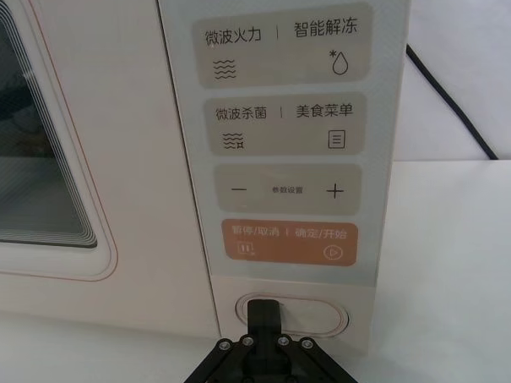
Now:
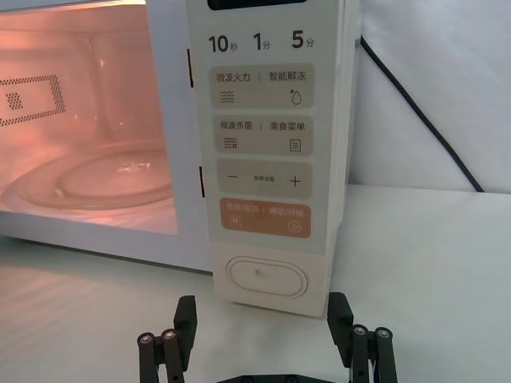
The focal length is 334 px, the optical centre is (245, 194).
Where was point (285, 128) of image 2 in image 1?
[321, 113]
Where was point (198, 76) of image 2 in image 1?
[174, 38]
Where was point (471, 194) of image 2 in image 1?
[484, 164]
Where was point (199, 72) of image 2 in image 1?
[176, 31]
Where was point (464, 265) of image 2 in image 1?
[507, 254]
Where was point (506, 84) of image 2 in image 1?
out of view
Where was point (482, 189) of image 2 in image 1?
[496, 156]
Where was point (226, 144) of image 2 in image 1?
[227, 144]
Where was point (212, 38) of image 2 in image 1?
out of view
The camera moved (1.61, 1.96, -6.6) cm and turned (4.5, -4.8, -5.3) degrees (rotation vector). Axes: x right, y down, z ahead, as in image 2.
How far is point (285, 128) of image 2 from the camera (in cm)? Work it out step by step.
Same point in image 1: (321, 113)
Lens distortion: small
Corrected for the turn = (321, 113) rotated by (-4.5, 4.8, 5.3) degrees = (356, 147)
Disparity in x = 356 - 285 = 71 px
Pixels from centre = 356 - 245 = 111 px
Depth = (focal length * move right - pixels from centre * move ahead) / disparity = (334 * 1.61 - 111 * (-6.6)) / 71 = (537.74 - (-732.6)) / 71 = 1270.34 / 71 = 17.9 cm
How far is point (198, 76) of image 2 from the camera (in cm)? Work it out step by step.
Same point in image 1: (174, 38)
Lens distortion: small
Corrected for the turn = (174, 38) rotated by (-4.5, 4.8, 5.3) degrees = (217, 66)
Disparity in x = 217 - 198 = 19 px
Pixels from centre = 217 - 245 = -28 px
Depth = (focal length * move right - pixels from centre * move ahead) / disparity = (334 * 1.61 - (-28) * (-6.6)) / 19 = (537.74 - 184.8) / 19 = 352.94 / 19 = 18.6 cm
